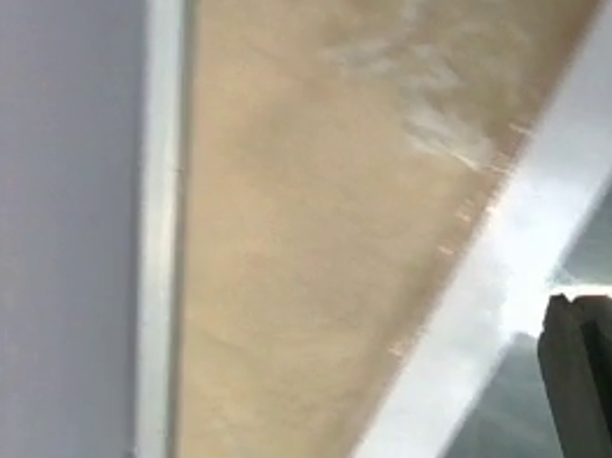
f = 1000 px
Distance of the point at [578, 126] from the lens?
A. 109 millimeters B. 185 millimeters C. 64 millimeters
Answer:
B. 185 millimeters
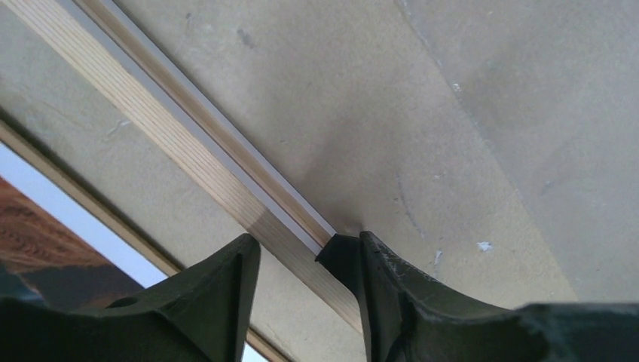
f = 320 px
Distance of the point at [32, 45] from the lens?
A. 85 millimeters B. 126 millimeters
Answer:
B. 126 millimeters
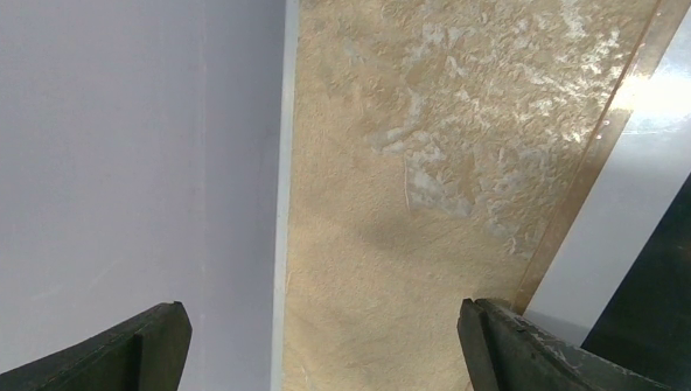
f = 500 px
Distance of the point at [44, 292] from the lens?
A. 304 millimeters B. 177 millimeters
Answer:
B. 177 millimeters
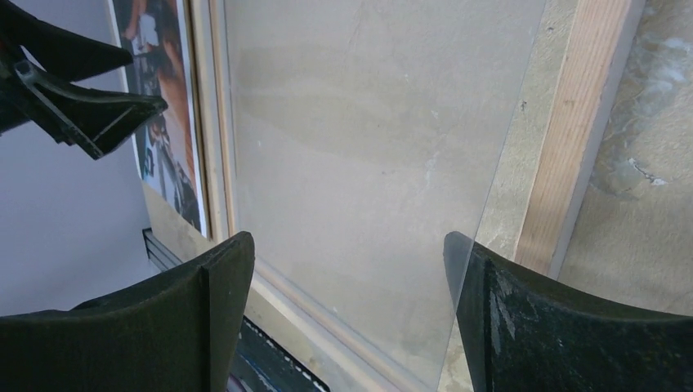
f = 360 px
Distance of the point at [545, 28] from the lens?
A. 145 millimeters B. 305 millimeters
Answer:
A. 145 millimeters
